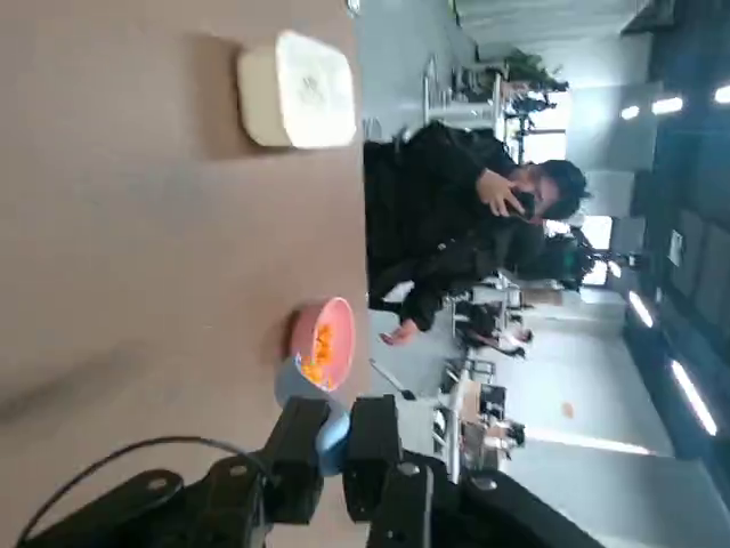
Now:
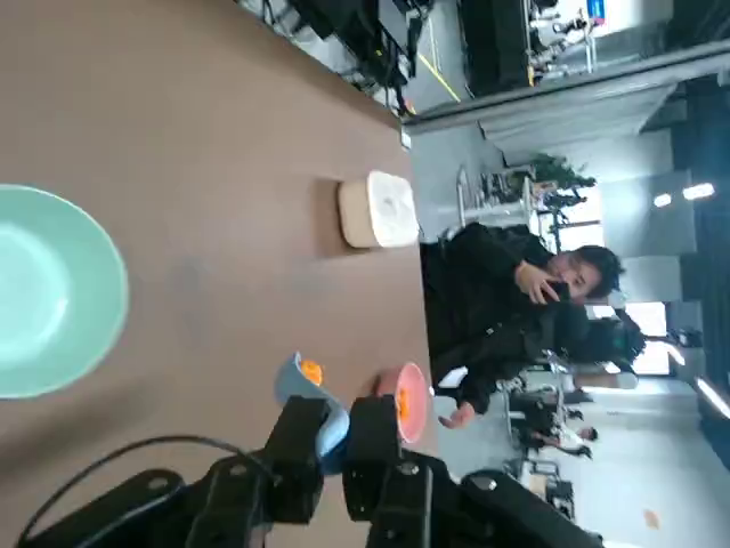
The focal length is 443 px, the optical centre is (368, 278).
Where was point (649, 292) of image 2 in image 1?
[602, 208]
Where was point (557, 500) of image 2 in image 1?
[490, 404]
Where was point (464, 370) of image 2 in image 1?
[411, 284]
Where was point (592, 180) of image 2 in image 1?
[565, 85]
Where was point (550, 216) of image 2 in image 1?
[517, 121]
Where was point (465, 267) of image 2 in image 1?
[420, 174]
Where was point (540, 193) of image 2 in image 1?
[510, 94]
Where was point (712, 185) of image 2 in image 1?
[681, 100]
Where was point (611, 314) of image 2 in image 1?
[566, 231]
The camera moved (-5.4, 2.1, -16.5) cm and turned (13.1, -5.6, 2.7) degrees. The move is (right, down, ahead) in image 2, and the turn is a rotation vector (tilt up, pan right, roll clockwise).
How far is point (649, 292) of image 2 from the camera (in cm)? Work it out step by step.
In image 1: (602, 208)
Lens distortion: small
Corrected for the turn = (602, 208) rotated by (-13.1, 5.6, -2.7) degrees = (656, 296)
Shift in x = 656 - 649 = 7 px, too small to triangulate
Depth: about 590.0 cm
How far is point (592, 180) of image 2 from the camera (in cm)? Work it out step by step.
In image 1: (565, 85)
Lens distortion: small
Corrected for the turn = (565, 85) rotated by (-13.1, 5.6, -2.7) degrees = (596, 181)
Shift in x = 596 - 592 = 4 px, too small to triangulate
Depth: about 589.4 cm
